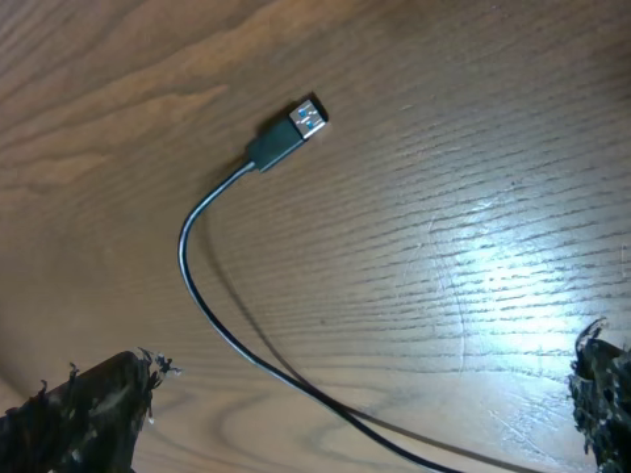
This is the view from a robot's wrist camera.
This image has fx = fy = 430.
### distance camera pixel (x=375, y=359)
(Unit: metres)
Approx. 0.229 metres.

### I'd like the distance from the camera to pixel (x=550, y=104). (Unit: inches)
Approx. 5.4 inches.

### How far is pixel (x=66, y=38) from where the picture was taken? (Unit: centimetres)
Approx. 23.8 centimetres.

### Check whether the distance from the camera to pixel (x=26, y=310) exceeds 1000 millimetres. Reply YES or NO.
NO.

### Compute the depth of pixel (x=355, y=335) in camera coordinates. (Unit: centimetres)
Approx. 22.8 centimetres.

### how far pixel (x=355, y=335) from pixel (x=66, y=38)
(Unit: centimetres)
Approx. 22.3 centimetres.

